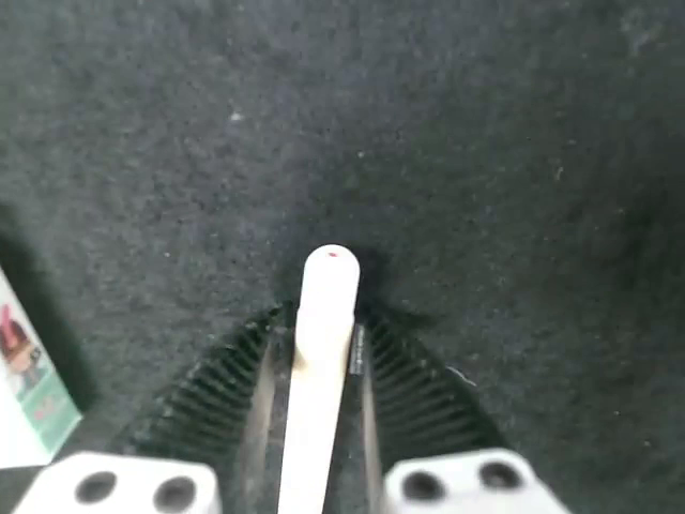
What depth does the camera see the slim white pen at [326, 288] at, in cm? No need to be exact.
12 cm from the camera.

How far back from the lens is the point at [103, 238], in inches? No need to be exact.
The point at [103, 238] sits about 5 in away.

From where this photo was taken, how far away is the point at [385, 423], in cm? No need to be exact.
Looks like 9 cm.

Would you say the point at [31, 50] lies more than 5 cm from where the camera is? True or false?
true

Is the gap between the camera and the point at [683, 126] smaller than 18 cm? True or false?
true

